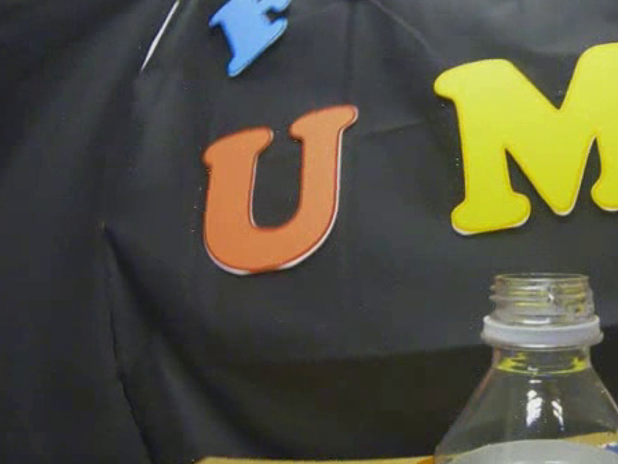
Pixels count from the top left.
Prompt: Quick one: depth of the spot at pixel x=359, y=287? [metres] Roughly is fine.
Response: Somewhere near 0.52 metres.

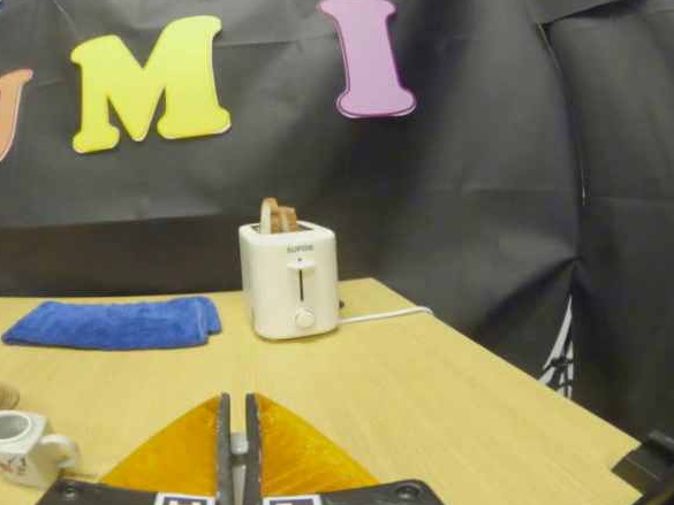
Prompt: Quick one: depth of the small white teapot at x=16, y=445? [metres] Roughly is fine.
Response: Somewhere near 0.15 metres.

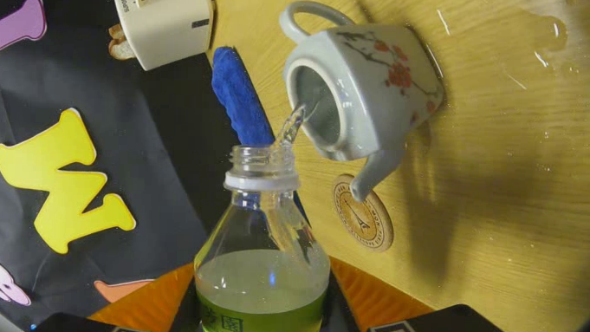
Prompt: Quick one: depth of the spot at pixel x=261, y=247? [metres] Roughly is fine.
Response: Somewhere near 0.10 metres.

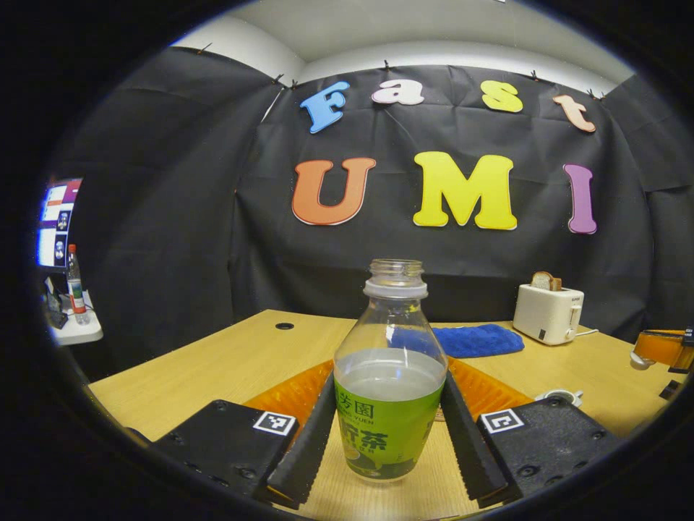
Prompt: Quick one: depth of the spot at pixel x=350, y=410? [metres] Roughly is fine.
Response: Somewhere near 0.09 metres.

